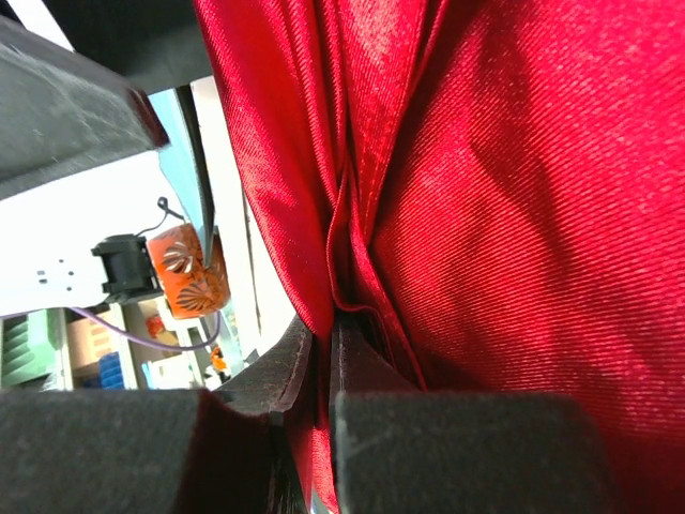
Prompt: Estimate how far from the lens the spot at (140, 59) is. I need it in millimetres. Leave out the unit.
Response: 149

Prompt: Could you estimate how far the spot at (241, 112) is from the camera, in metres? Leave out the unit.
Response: 0.099

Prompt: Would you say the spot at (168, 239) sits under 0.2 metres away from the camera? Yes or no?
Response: no

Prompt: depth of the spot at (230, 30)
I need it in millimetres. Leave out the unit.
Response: 93

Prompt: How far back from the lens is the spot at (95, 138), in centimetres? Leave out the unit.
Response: 8.8

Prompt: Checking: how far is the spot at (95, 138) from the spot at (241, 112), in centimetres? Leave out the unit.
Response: 3.2

